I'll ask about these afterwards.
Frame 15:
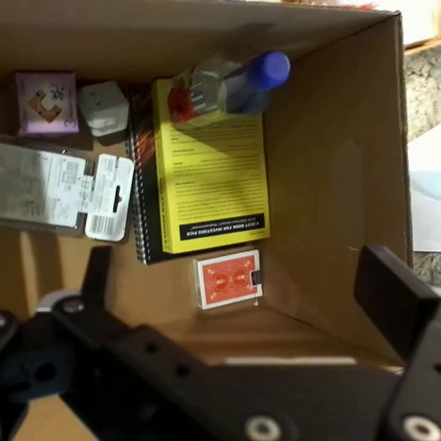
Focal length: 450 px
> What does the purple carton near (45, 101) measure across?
about 2.3 inches
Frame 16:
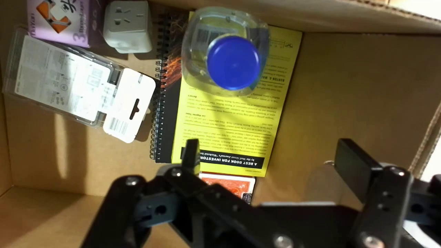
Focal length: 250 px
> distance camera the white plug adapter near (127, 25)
about 11.1 inches
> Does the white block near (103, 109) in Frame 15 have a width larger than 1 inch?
yes
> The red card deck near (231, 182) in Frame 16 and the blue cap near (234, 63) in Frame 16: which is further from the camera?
the red card deck
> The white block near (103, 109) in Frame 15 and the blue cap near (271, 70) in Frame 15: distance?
about 7.7 inches
